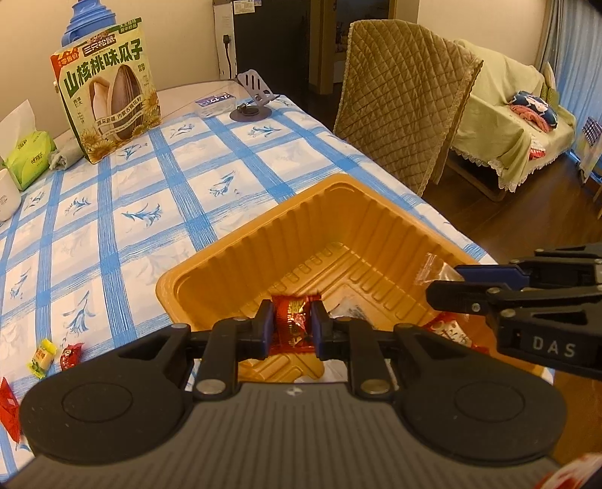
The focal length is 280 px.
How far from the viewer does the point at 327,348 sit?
0.098 meters

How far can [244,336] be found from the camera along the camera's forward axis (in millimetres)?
95

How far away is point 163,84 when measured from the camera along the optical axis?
3.238ft

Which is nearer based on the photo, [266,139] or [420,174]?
[266,139]

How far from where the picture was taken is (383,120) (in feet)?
2.572

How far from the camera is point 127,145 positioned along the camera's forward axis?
0.478 m

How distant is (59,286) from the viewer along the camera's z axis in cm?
25.8

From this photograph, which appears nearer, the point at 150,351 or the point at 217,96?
the point at 150,351

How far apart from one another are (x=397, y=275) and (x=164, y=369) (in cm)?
24.3

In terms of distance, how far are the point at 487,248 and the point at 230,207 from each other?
147.3 cm

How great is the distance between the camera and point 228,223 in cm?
32.6

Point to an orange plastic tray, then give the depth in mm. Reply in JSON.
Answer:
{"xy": [233, 260], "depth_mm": 224}

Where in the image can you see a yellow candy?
(40,357)

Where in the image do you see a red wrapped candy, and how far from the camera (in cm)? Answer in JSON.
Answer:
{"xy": [293, 324], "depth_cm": 13.1}

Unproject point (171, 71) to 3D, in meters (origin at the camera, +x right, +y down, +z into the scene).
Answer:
(-0.522, -0.715, 0.967)

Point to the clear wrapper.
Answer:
[432, 269]

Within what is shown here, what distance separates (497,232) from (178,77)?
6.136ft

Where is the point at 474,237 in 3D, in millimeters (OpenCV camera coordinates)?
(1001, -3, 1324)

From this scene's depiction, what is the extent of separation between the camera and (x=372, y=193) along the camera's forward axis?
26.6cm

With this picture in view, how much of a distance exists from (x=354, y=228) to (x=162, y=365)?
247 millimetres

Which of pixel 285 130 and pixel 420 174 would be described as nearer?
pixel 285 130
